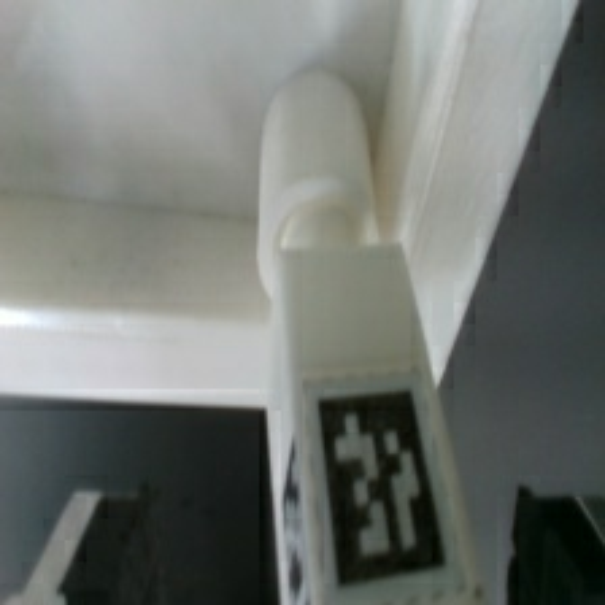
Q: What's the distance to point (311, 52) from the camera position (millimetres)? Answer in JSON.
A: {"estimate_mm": 119}
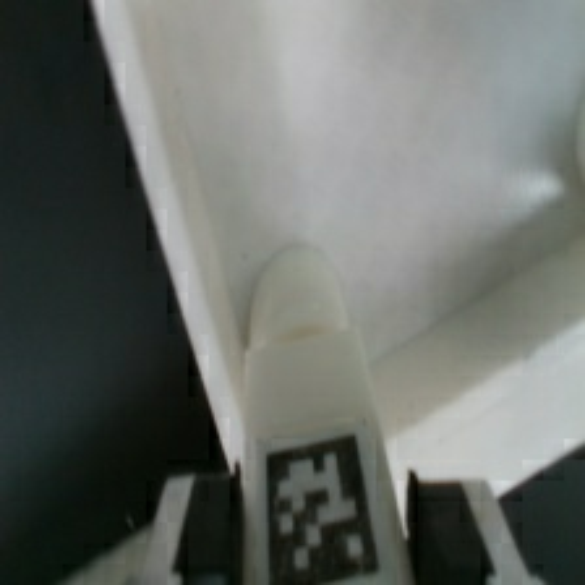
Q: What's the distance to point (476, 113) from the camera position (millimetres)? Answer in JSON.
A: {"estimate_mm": 132}
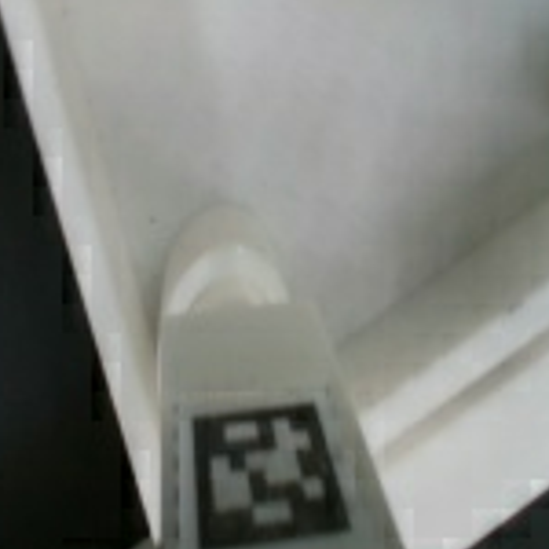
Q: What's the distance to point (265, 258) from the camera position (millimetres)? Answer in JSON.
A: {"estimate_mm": 135}
